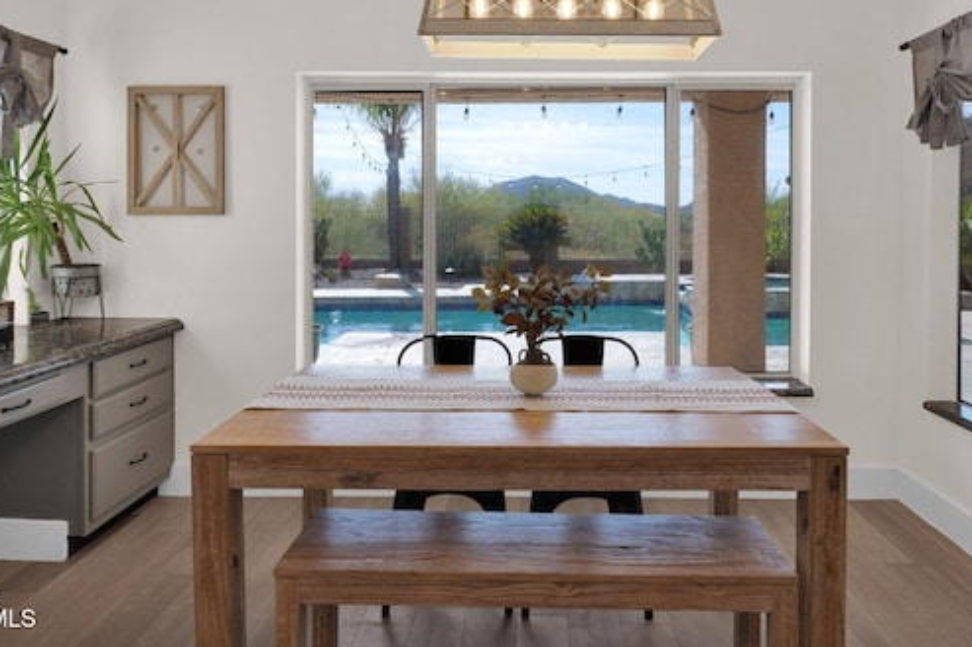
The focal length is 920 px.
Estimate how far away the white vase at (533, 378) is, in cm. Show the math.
Edges: (509, 379), (558, 379)
Physical span ≈ 15.8 cm
Apparent span = 558 - 509 = 49 px
Distance from the camera = focal length · physical span / apparent span = 920 · 15.8 / 49 = 296.7 cm
